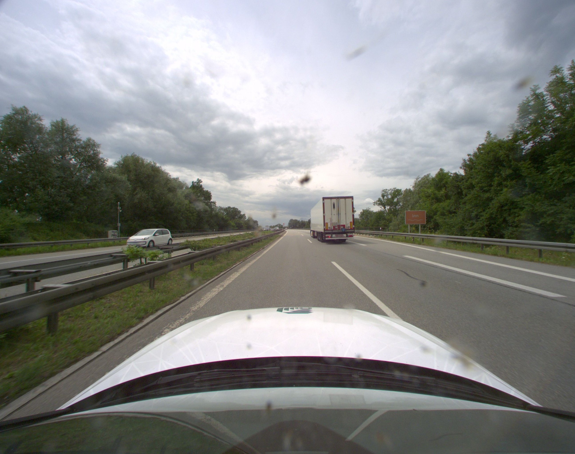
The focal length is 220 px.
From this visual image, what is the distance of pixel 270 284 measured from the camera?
19.8ft

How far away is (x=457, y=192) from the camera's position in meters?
19.8

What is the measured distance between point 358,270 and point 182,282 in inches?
222

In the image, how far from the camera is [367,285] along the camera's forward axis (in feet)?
18.7

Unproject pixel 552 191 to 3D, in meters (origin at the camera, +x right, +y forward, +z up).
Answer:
(13.87, 11.42, 1.79)

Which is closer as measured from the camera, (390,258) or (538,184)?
(390,258)

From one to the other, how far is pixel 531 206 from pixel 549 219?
1011 mm

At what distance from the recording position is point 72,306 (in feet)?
9.17

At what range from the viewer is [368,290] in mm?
5247

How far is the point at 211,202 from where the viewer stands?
78.9 meters

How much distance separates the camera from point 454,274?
6.76m

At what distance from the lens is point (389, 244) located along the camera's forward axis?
17115mm

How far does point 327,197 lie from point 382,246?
5501mm

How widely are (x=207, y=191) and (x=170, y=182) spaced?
36432mm

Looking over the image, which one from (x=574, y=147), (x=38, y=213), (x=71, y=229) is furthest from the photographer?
(x=71, y=229)

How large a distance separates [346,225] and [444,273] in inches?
407

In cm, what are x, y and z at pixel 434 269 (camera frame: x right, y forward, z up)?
(498, 752, -151)

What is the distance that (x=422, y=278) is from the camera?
6550mm

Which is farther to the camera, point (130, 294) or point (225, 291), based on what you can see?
point (225, 291)

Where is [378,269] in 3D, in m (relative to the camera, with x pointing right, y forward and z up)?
(3.10, 7.67, -1.55)

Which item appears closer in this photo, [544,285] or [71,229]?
[544,285]

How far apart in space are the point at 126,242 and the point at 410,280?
26.6 metres

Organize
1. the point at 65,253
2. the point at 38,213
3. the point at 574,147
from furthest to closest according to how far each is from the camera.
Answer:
the point at 38,213
the point at 65,253
the point at 574,147
